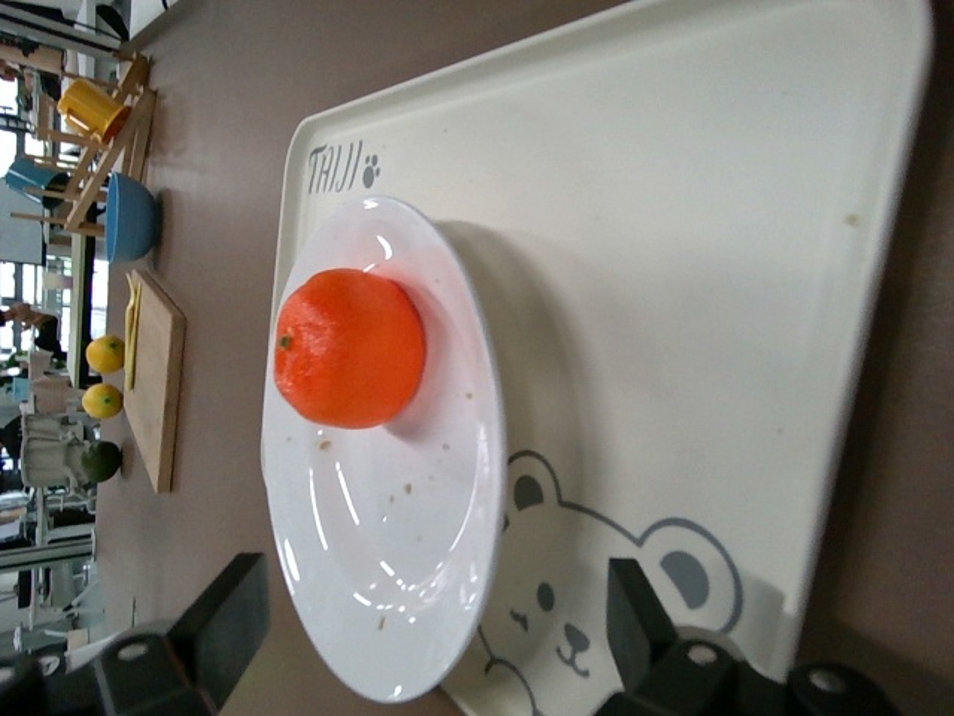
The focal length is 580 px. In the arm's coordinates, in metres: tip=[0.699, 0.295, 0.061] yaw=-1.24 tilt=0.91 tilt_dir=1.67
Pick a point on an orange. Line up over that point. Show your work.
Orange: at (352, 348)
Spot straight below the gripper: (585, 535)
Gap right in the picture: about -0.086 m
Gap up in the picture: about 0.071 m
Picture right, in the arm's axes = (cos(yaw), sin(yaw)) = (cos(-1.24), sin(-1.24)) = (0.325, -0.946)
Picture up, in the arm's axes = (-sin(yaw), cos(yaw)) = (0.946, 0.325)
Move = gap right * picture right + gap up * picture up = -0.086 * (0.325, -0.946) + 0.071 * (0.946, 0.325) = (0.039, 0.104) m
Target = tip + move = (0.699, 0.295) + (0.039, 0.104) = (0.738, 0.399) m
Length of the move = sqrt(0.039^2 + 0.104^2) = 0.111 m
Already lined up (within 0.02 m)? 0.111 >= 0.02, so no
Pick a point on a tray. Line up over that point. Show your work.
Tray: at (716, 299)
Spot straight below the gripper: (585, 535)
Gap right in the picture: about 0.052 m
Gap up in the picture: about 0.076 m
Picture right, in the arm's axes = (cos(yaw), sin(yaw)) = (cos(-1.24), sin(-1.24)) = (0.325, -0.946)
Picture up, in the arm's axes = (-sin(yaw), cos(yaw)) = (0.946, 0.325)
Move = gap right * picture right + gap up * picture up = 0.052 * (0.325, -0.946) + 0.076 * (0.946, 0.325) = (0.089, -0.024) m
Target = tip + move = (0.699, 0.295) + (0.089, -0.024) = (0.788, 0.271) m
Length of the move = sqrt(0.089^2 + (-0.024)^2) = 0.092 m
Already lined up (within 0.02 m)? 0.092 >= 0.02, so no
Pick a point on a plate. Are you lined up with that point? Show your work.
Plate: at (380, 554)
Spot straight below the gripper: (585, 535)
Gap right in the picture: about -0.138 m
Gap up in the picture: about -0.033 m
Picture right, in the arm's axes = (cos(yaw), sin(yaw)) = (cos(-1.24), sin(-1.24)) = (0.325, -0.946)
Picture up, in the arm's axes = (-sin(yaw), cos(yaw)) = (0.946, 0.325)
Move = gap right * picture right + gap up * picture up = -0.138 * (0.325, -0.946) + (-0.033) * (0.946, 0.325) = (-0.076, 0.120) m
Target = tip + move = (0.699, 0.295) + (-0.076, 0.120) = (0.623, 0.415) m
Length of the move = sqrt((-0.076)^2 + 0.120^2) = 0.142 m
Lined up (within 0.02 m)? 0.142 >= 0.02, so no
